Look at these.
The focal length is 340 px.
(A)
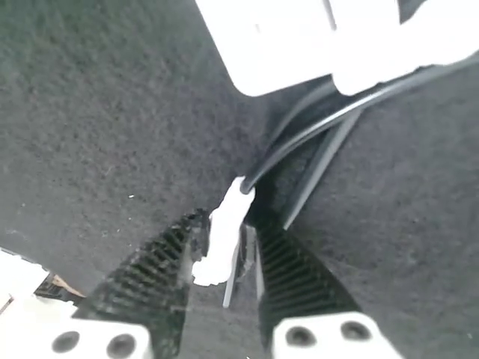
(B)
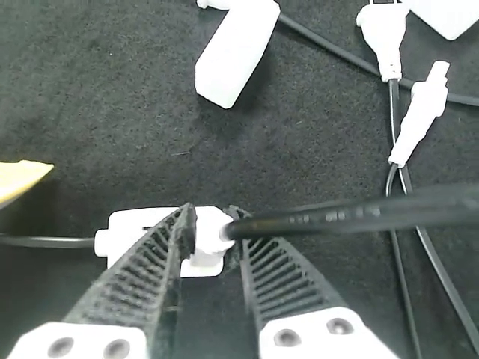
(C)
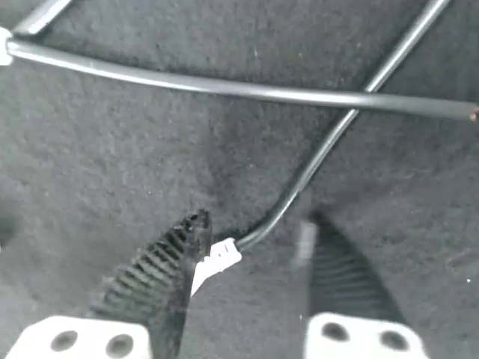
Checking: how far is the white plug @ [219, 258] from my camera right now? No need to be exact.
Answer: 14 centimetres.
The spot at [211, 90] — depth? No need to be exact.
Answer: 11 centimetres.
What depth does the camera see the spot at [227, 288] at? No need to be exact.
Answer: 15 centimetres.
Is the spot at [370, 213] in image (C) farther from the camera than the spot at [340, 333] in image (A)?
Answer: Yes.
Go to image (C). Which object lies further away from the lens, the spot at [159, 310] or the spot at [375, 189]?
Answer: The spot at [375, 189].
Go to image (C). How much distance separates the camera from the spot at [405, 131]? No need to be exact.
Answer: 11 centimetres.
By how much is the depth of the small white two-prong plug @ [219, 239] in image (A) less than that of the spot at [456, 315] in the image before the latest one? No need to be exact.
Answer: 4 centimetres.
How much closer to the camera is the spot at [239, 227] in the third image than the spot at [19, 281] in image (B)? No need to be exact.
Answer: 2 centimetres.
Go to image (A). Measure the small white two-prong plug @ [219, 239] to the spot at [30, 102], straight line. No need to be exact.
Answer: 8 centimetres.
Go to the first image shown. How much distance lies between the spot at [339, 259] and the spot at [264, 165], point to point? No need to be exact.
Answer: 5 centimetres.
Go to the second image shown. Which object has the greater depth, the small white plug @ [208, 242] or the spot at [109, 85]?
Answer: The spot at [109, 85].
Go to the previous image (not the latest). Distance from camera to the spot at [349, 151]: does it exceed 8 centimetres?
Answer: Yes.
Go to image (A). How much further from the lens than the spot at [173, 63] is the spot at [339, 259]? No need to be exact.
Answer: 3 centimetres.
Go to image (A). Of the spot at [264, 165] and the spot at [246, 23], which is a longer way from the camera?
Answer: The spot at [264, 165].
